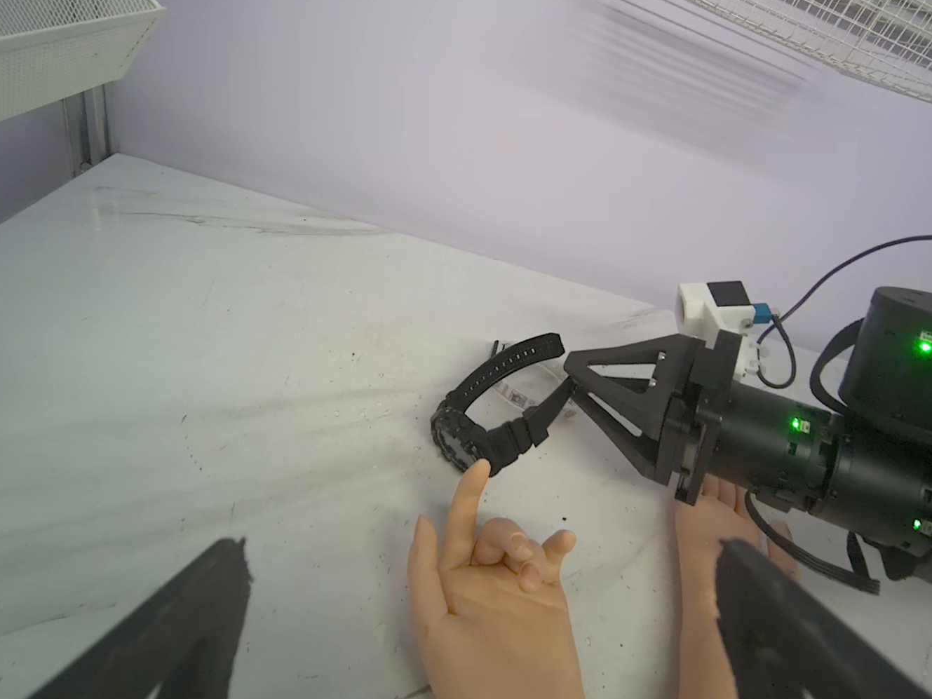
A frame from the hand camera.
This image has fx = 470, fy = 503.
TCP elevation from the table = 7.6 inches.
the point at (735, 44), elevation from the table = 11.9 inches.
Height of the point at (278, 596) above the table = 0.0 inches.
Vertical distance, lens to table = 11.2 inches.
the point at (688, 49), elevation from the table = 11.1 inches.
